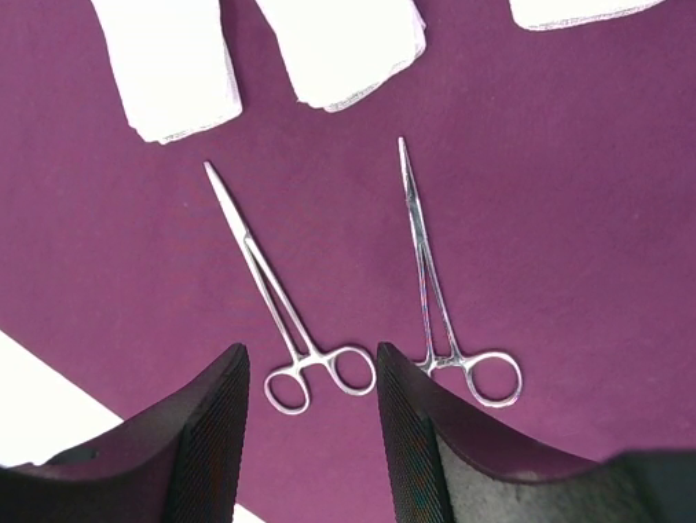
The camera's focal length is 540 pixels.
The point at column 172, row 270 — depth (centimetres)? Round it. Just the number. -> 25
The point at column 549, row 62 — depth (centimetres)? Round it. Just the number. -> 20
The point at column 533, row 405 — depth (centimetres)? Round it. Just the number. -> 24
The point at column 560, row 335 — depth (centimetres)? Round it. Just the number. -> 23
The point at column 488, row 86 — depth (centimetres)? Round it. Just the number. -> 20
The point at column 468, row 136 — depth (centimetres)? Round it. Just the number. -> 21
